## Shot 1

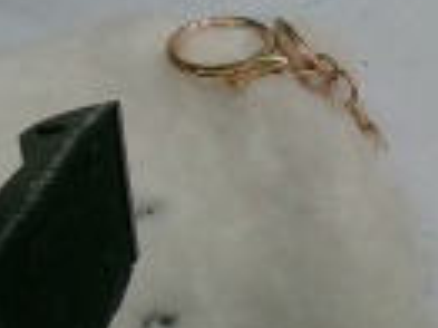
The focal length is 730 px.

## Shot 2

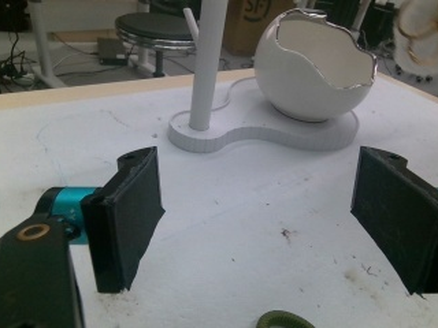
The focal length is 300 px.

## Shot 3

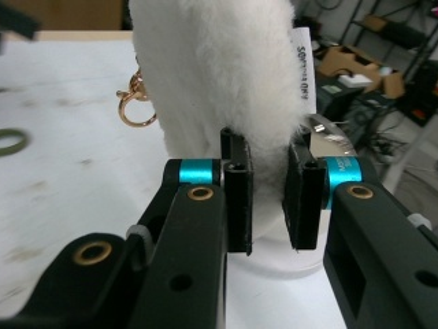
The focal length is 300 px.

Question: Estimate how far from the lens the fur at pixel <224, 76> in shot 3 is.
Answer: The range from the camera to the fur at pixel <224, 76> in shot 3 is 0.099 metres.

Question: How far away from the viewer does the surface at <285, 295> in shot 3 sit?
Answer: Judging by eye, the surface at <285, 295> in shot 3 is 0.268 metres from the camera.

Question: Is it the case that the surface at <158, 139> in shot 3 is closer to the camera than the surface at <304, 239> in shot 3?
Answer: no

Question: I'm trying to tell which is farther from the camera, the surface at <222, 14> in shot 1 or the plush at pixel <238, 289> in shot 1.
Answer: For the surface at <222, 14> in shot 1 versus the plush at pixel <238, 289> in shot 1, the deeper object is the surface at <222, 14> in shot 1.

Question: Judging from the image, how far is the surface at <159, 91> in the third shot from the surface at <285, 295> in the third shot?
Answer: Taking depth into account, the surface at <159, 91> in the third shot and the surface at <285, 295> in the third shot are 0.215 metres apart.

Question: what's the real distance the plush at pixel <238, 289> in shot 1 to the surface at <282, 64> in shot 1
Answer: The surface at <282, 64> in shot 1 lies at a distance from the plush at pixel <238, 289> in shot 1 of about 0.076 metres.

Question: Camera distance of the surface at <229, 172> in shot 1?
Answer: The estimated depth of the surface at <229, 172> in shot 1 from the camera is 0.195 metres.

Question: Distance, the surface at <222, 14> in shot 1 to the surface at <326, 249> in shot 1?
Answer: The direct distance between the surface at <222, 14> in shot 1 and the surface at <326, 249> in shot 1 works out to 0.095 metres.

